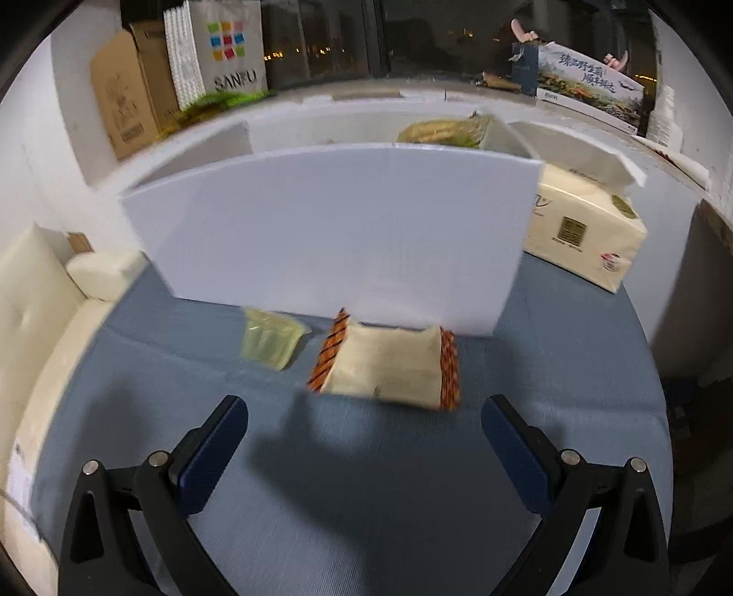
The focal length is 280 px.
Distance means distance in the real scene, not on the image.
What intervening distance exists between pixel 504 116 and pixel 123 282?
2.977ft

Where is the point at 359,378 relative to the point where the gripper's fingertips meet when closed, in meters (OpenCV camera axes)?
(-0.002, -0.003, 0.023)

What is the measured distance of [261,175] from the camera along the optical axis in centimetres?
11.9

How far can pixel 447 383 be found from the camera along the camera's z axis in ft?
0.479

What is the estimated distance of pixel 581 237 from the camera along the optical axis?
0.581ft

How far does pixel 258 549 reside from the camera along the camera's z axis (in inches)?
4.08

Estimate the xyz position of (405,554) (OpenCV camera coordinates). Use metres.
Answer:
(0.022, 0.115, 0.100)

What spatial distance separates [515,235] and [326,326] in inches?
5.29

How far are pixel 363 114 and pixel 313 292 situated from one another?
0.216m

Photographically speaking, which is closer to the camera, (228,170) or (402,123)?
(228,170)

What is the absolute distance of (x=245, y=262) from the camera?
0.564 feet

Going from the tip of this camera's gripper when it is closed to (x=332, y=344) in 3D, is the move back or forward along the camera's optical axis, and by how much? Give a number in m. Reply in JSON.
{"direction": "forward", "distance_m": 0.040}

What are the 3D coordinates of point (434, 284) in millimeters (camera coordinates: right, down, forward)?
(40, -18, 150)

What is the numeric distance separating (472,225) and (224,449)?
0.136 meters

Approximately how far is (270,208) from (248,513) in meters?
0.165

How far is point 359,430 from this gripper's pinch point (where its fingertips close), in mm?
31

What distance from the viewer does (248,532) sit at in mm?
110

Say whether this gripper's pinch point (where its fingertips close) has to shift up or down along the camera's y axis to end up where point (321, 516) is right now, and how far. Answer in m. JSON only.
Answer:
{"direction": "down", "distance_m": 0.065}

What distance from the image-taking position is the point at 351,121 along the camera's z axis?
0.256 meters

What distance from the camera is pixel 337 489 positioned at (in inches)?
4.96

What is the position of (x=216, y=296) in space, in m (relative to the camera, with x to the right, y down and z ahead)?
(-0.121, -0.017, 0.215)

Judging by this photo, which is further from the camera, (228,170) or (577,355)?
(577,355)

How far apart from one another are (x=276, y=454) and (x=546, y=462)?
0.440ft

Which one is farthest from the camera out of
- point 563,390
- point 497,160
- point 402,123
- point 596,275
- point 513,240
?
point 402,123

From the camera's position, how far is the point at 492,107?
9.26 inches

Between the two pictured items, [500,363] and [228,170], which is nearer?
[228,170]

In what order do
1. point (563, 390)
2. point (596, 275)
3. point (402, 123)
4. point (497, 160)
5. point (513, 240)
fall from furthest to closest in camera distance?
point (402, 123), point (596, 275), point (563, 390), point (513, 240), point (497, 160)
